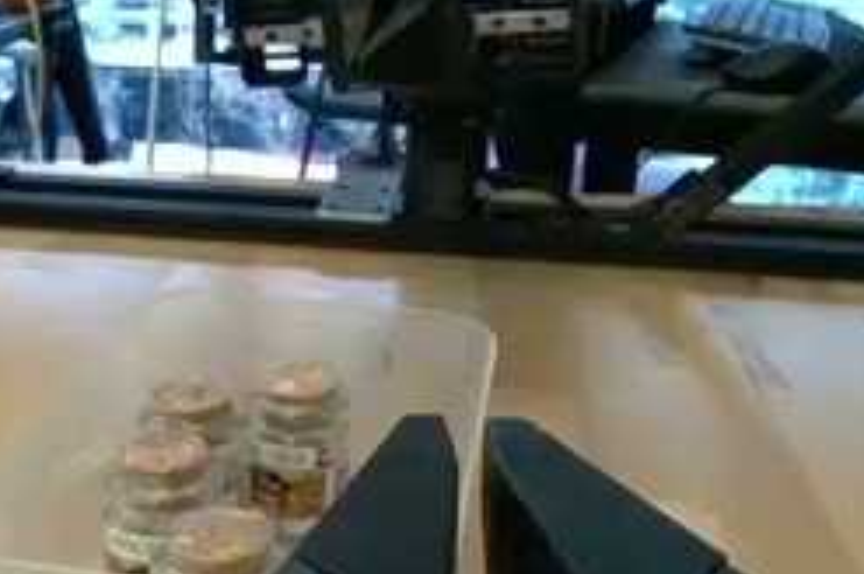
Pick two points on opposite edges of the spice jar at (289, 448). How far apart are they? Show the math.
Real span ≈ 3.6 cm
Edges: (253, 448), (348, 448)
Apparent span = 348 − 253 = 95 px
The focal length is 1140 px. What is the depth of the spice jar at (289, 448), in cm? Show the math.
Depth = focal length × real span / apparent span = 1140 × 3.6 / 95 = 43.2 cm
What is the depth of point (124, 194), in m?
0.830
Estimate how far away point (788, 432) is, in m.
0.528
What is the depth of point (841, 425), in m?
0.538
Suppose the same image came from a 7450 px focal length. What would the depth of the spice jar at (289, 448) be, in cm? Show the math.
Depth = focal length × real span / apparent span = 7450 × 3.6 / 95 = 282.3 cm
